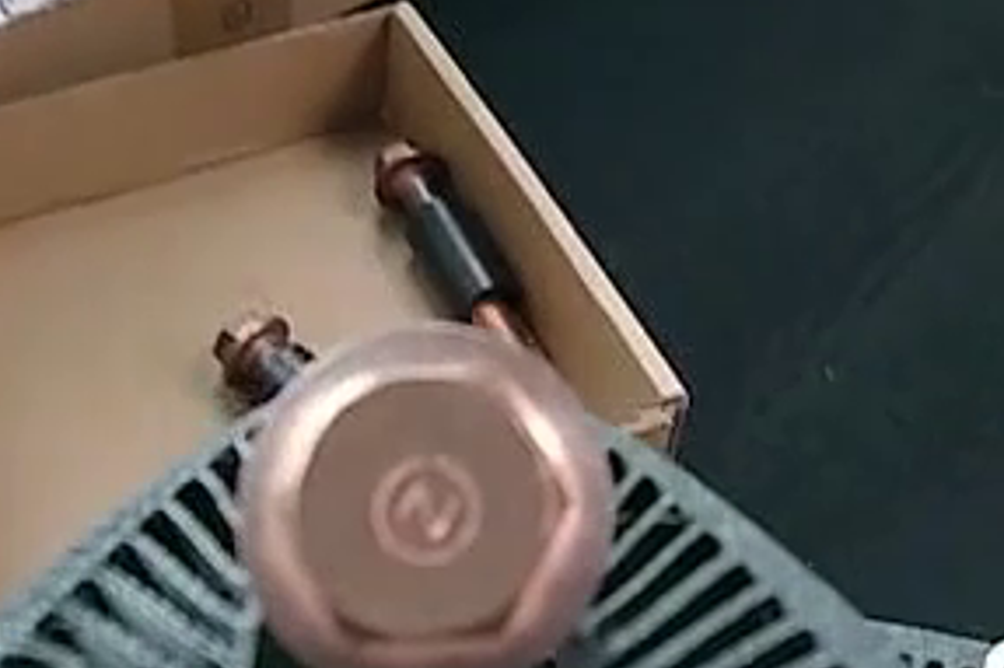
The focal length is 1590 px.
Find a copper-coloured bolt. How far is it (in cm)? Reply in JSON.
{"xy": [425, 487], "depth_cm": 9.3}
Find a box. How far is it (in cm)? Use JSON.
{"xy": [61, 246], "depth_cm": 47.6}
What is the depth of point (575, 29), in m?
0.558
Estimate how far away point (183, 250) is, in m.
0.478
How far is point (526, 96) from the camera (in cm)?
53.3
